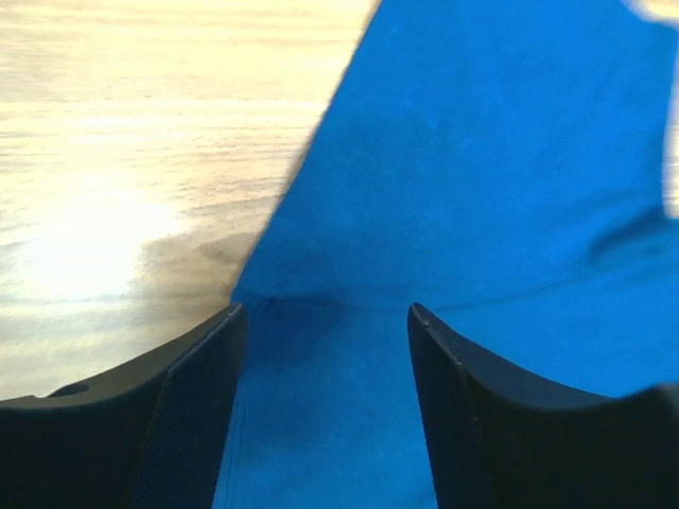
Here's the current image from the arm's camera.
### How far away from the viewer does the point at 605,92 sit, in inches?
The estimated depth of the point at 605,92 from the camera is 7.9 inches.

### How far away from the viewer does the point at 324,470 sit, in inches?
The estimated depth of the point at 324,470 from the camera is 7.1 inches.

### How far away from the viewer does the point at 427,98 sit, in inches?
The estimated depth of the point at 427,98 from the camera is 6.9 inches.

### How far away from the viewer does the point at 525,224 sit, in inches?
The estimated depth of the point at 525,224 from the camera is 7.7 inches.

